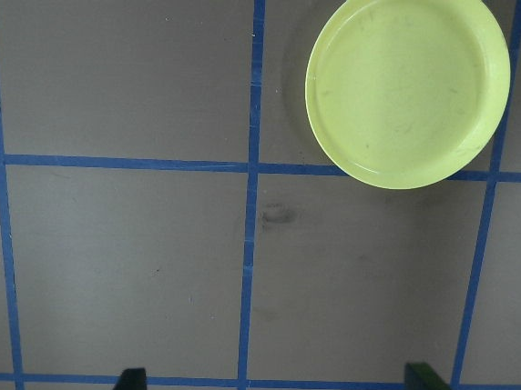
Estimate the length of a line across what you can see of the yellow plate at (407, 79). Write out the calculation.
True size ~ 18.6 cm
Edge pixels: (305, 94), (506, 94)
Size in pixels = 506 - 305 = 201 px
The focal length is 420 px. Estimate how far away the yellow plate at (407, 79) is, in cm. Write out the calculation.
Depth = focal length * true size / size in pixels = 420 * 18.6 / 201 = 38.9 cm
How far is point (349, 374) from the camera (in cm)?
47.0
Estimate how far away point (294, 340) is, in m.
0.459
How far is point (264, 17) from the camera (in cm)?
38.2
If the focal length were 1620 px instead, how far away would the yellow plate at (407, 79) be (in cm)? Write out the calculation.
Depth = focal length * true size / size in pixels = 1620 * 18.6 / 201 = 149.9 cm
